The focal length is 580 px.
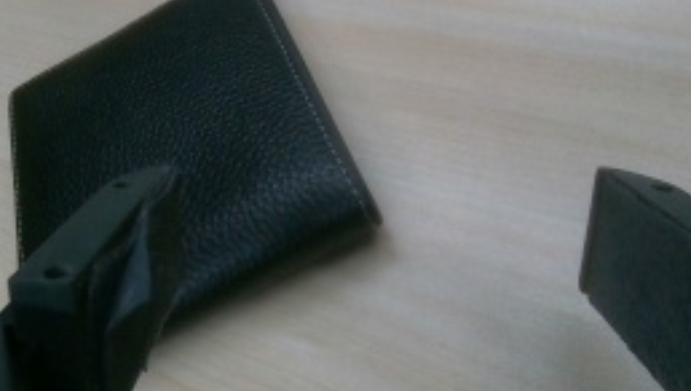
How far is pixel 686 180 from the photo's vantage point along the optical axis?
14.3cm

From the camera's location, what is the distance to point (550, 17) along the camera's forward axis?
172 millimetres

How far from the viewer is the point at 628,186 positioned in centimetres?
8.6

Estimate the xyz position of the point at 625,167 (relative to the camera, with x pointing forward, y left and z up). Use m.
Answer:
(0.148, -0.071, 0.007)

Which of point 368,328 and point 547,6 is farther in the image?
point 547,6

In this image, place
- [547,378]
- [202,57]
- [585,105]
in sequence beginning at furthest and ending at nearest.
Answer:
1. [202,57]
2. [585,105]
3. [547,378]

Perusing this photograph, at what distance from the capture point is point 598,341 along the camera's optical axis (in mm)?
134

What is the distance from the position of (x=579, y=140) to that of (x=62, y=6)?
0.681 ft

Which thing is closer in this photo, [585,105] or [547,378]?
[547,378]

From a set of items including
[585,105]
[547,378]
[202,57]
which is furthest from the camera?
[202,57]

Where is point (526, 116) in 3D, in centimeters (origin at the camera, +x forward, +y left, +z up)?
(16.1, -5.0, 2.2)

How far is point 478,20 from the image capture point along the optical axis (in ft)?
0.584

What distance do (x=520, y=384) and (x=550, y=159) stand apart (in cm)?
5.7

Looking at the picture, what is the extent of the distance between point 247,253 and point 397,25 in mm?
90

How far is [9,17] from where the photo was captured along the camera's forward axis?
24.2cm

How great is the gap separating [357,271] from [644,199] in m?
0.085

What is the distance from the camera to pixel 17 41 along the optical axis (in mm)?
234

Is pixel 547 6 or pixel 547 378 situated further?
pixel 547 6

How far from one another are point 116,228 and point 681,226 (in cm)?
7.3

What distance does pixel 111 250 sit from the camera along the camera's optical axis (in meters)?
0.073

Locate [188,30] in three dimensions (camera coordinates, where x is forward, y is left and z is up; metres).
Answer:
(0.186, 0.051, 0.054)

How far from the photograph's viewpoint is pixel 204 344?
0.157 m

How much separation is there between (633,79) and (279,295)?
112 mm
